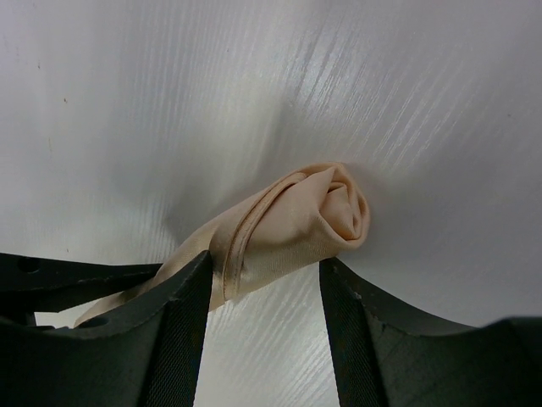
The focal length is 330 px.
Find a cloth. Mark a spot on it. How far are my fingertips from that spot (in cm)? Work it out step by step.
Where the fingertips would meet: pixel (265, 250), depth ~ 14.9 cm
Cloth: pixel (307, 218), depth ~ 12.3 cm
Ahead = object depth - fingertip depth = 12.3 - 14.9 = -2.6 cm
Right of the fingertips ~ 1.6 cm
Down from the fingertips ~ -1.6 cm
Total distance = sqrt(ahead**2 + right**2 + down**2) = sqrt((-2.6)**2 + 1.6**2 + (-1.6)**2) = 3.4 cm
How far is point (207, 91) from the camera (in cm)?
15.4
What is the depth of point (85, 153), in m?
0.222
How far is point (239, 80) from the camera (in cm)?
14.3
